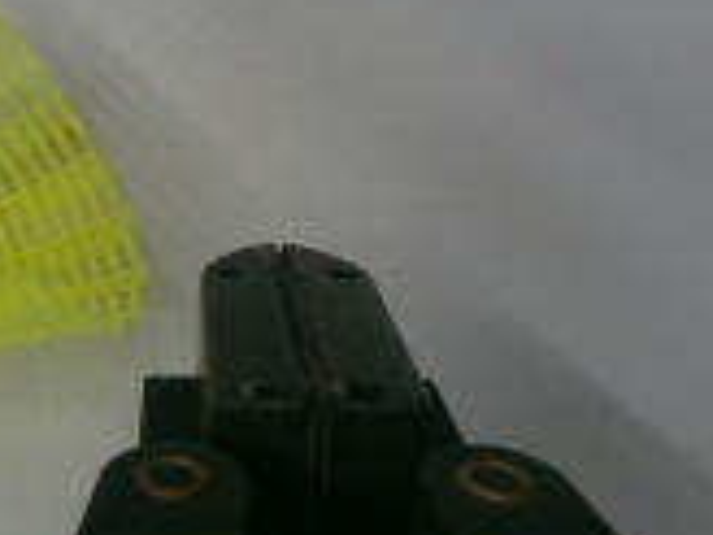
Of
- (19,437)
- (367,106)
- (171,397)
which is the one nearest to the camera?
(171,397)

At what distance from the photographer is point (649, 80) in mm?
160

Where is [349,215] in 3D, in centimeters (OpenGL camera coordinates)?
(-0.2, 0.8, -15.2)

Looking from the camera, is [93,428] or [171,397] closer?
[171,397]

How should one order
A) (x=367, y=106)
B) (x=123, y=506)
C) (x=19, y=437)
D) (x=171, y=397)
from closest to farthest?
(x=123, y=506) → (x=171, y=397) → (x=19, y=437) → (x=367, y=106)

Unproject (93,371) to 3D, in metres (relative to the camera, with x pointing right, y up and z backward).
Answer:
(-0.041, -0.016, -0.143)

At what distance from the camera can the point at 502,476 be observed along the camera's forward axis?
74mm

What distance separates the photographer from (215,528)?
0.210 feet

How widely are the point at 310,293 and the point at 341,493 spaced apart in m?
0.024

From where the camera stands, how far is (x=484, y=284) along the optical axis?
0.148 meters

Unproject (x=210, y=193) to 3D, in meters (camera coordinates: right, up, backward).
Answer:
(-0.024, 0.012, -0.154)

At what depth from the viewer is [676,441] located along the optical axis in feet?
0.457

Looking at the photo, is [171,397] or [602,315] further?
[602,315]

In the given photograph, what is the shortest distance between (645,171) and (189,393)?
0.092 metres

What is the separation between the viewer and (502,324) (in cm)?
14.6

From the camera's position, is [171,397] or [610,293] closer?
[171,397]

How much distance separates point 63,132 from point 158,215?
22mm

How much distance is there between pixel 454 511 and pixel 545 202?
90 millimetres

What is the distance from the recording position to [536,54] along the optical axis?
6.39 inches

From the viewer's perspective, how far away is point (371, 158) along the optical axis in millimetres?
156

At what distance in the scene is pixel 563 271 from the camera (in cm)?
14.8

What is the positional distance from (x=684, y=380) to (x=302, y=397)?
8.2 centimetres

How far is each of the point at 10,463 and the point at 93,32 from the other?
0.078 metres
